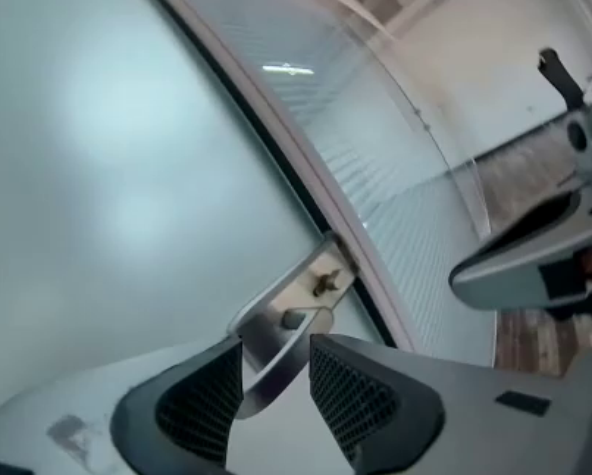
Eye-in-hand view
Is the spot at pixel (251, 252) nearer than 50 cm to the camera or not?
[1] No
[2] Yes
[2]
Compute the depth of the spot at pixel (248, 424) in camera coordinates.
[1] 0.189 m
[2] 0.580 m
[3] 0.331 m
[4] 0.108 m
[1]
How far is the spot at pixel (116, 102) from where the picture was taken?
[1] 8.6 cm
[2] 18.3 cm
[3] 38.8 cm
[2]
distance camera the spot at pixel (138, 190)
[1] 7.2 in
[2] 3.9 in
[1]
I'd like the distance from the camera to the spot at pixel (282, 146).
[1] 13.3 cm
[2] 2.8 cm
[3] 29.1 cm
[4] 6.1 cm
[3]
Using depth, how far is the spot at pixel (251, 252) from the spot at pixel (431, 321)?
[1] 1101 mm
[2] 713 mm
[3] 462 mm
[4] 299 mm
[3]
